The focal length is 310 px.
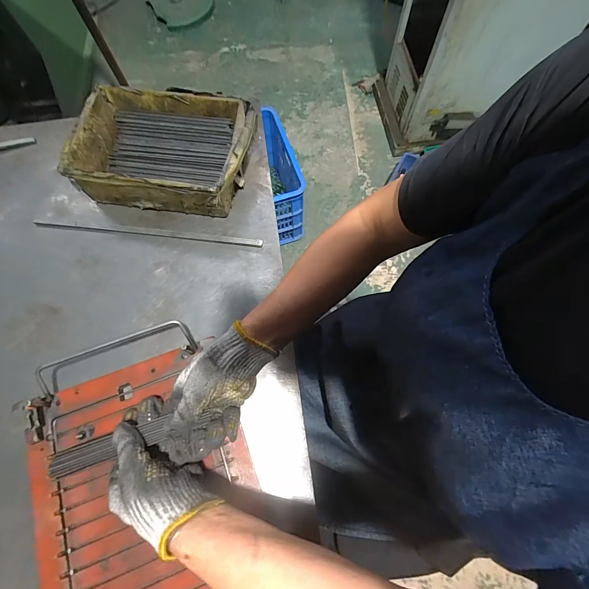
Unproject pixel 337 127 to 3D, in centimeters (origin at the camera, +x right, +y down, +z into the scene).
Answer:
(20.1, -77.8, 146.1)

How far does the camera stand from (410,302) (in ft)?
0.93

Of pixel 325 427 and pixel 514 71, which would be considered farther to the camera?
pixel 514 71

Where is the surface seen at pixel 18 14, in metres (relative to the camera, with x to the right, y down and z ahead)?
(-1.141, -1.161, 1.299)

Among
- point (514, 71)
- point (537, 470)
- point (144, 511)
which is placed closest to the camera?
point (537, 470)

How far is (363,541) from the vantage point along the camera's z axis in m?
0.48

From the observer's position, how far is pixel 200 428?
0.34 meters

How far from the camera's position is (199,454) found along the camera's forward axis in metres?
0.31

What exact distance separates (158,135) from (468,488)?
0.60 metres

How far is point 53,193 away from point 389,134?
134.6 cm

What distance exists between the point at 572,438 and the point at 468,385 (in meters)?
0.06

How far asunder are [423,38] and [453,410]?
1520 mm

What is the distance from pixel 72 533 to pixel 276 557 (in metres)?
0.26

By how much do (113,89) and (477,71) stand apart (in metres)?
1.20

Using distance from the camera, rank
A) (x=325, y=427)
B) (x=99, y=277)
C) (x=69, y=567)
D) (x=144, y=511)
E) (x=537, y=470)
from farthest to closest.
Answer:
(x=325, y=427)
(x=99, y=277)
(x=69, y=567)
(x=144, y=511)
(x=537, y=470)

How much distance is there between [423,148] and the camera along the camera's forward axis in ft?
4.47

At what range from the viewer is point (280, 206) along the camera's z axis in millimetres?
1052

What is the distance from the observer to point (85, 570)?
334mm

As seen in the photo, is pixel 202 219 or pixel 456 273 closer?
pixel 456 273

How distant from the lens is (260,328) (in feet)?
1.10

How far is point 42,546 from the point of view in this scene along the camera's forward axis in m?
0.34

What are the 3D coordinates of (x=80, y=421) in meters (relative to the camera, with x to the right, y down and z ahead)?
(-0.261, 0.154, 0.383)

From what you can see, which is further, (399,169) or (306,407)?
(399,169)
